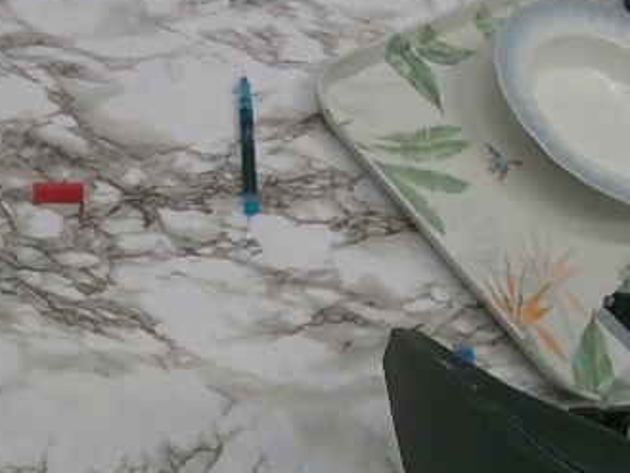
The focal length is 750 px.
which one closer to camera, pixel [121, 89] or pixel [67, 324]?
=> Pixel [67, 324].
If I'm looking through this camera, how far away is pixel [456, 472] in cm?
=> 11.4cm.
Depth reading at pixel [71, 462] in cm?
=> 37.0cm.
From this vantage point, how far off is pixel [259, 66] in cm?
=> 56.6cm.
